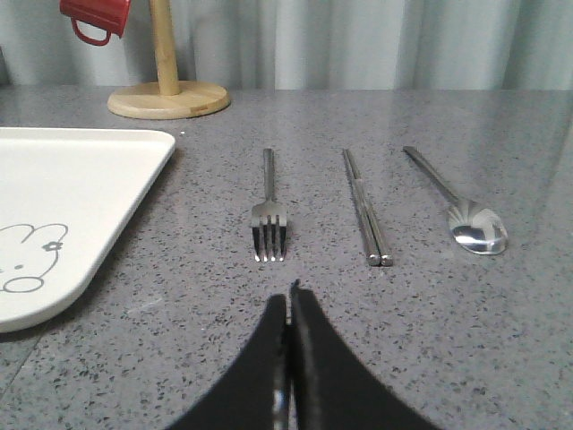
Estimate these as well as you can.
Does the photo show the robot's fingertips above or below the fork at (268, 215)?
The robot's fingertips appear below the fork at (268, 215) in the photo.

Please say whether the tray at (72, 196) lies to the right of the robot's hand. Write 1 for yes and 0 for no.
0

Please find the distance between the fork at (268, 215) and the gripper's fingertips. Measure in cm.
The gap from the gripper tips to the fork at (268, 215) is around 17.5 centimeters.

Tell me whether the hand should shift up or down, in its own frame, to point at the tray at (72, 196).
In the end effector's frame, pointing straight at the tray at (72, 196) requires the gripper to move down.

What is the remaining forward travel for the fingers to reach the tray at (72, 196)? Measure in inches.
The tray at (72, 196) lies ahead of the gripper tips, along the gripper axis, by 8.6 inches.

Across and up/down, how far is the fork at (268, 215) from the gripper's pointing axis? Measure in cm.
To line the gripper up with the fork at (268, 215) in its own frame, it should move 1.4 centimeters to the left and 3.7 centimeters down.

